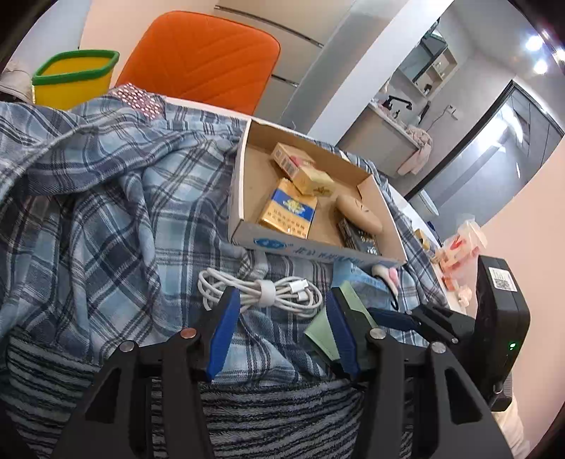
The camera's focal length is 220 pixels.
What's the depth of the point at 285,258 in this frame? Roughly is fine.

22cm

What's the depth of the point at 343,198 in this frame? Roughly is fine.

29cm

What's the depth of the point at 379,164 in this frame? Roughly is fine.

157cm

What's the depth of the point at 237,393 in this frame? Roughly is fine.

10cm

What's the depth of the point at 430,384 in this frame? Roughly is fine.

5cm

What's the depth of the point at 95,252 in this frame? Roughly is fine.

13cm

